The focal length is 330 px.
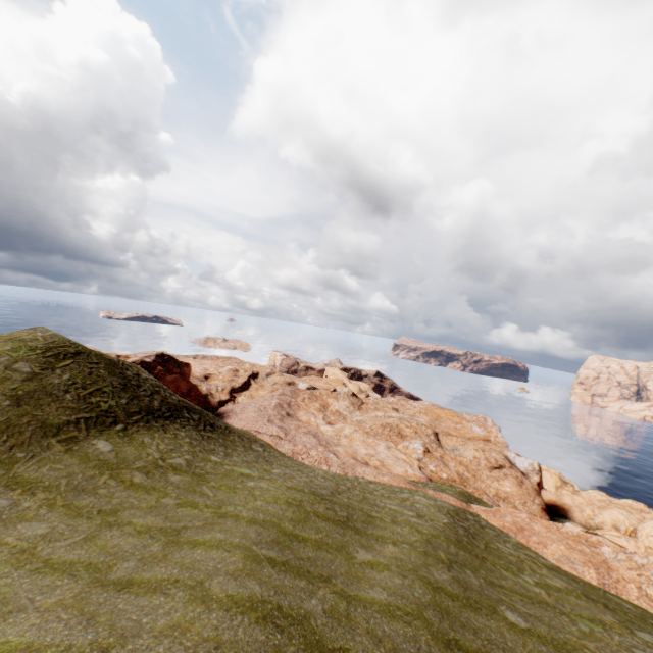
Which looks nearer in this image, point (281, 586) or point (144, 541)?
point (281, 586)

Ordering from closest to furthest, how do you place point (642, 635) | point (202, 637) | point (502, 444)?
point (202, 637), point (642, 635), point (502, 444)

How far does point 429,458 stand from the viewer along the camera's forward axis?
127 feet

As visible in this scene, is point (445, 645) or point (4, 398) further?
point (4, 398)

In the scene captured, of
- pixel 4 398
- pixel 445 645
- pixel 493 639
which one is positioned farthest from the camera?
pixel 4 398

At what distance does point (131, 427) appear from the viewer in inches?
821

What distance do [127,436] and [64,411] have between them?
11.8 ft

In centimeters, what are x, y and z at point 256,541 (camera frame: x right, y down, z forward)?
(-264, 812, 1234)

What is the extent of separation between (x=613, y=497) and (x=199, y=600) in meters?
86.1

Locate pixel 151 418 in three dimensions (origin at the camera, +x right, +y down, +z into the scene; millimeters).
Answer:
(-12251, 6465, 22859)

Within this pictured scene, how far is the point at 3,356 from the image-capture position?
20.3 meters

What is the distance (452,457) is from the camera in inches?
1693

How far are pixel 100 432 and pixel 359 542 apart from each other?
15.8 meters

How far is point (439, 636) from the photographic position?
9.44 meters

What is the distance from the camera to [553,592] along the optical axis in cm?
1593

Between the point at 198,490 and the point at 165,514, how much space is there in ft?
10.6

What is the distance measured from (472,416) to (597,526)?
40.3 metres

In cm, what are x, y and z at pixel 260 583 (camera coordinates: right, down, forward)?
(-184, 717, 912)

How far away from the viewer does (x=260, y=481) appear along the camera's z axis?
20312 millimetres

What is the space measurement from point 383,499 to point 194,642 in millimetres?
19958

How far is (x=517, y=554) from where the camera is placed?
2020 cm

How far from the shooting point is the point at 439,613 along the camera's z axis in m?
10.6

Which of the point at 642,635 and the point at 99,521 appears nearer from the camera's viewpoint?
the point at 99,521
